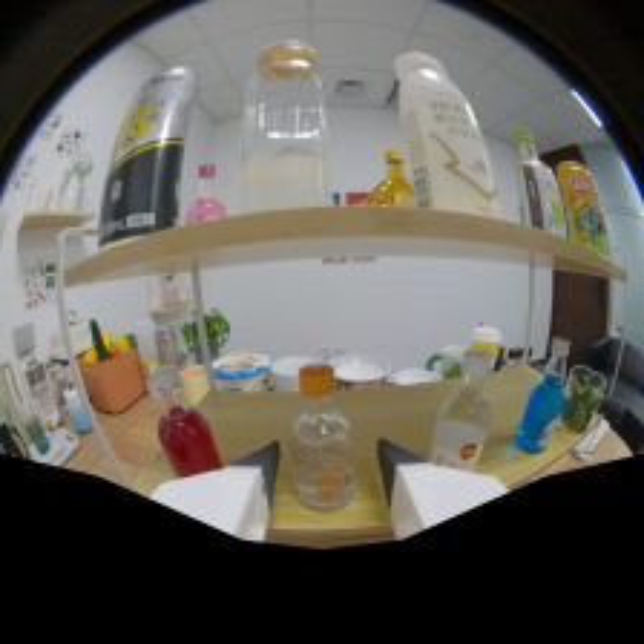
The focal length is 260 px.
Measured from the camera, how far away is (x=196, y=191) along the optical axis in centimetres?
155.5

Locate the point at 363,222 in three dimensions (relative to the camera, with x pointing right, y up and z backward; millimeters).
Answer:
(14, 34, -78)

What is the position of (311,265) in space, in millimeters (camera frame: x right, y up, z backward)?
(-78, 444, -1894)

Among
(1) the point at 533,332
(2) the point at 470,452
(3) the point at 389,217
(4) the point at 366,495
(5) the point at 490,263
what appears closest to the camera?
(3) the point at 389,217

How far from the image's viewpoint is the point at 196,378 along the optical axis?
520mm

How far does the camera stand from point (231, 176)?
5.682ft

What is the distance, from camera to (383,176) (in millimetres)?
1742

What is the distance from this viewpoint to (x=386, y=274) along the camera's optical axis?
1909 millimetres

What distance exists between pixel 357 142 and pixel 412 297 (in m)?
1.400

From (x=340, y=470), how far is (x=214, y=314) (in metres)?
1.325

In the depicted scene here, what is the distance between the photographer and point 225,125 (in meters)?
1.613

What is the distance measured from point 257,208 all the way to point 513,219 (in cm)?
274.7

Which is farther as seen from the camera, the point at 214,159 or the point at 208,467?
the point at 214,159

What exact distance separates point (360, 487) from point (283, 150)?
0.207m

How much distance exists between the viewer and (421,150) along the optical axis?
0.105 meters

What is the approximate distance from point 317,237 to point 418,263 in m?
2.018

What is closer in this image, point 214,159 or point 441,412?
point 441,412

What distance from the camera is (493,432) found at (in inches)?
7.06

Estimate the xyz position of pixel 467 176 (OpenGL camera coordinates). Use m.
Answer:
(0.072, 0.073, -0.093)

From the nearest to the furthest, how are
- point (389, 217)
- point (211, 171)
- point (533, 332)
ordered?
point (389, 217), point (211, 171), point (533, 332)

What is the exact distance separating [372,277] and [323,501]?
1.891 meters

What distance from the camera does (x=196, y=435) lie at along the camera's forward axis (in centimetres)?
12.9

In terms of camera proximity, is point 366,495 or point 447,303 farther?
point 447,303
